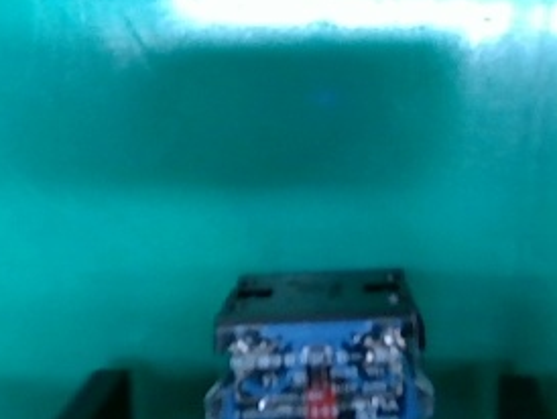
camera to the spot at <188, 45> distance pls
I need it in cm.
15 cm, roughly.
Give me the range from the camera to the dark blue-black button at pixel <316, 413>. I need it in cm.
I'd estimate 13 cm.
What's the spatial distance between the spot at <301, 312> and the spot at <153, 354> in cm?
They're about 4 cm apart.
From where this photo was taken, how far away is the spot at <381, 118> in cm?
Looks like 15 cm.
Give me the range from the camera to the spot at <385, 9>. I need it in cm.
Maybe 15 cm.
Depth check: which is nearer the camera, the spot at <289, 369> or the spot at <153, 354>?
It looks like the spot at <289, 369> is nearer.
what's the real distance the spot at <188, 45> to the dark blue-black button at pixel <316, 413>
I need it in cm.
~7 cm
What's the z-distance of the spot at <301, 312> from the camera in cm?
Depth: 14 cm.
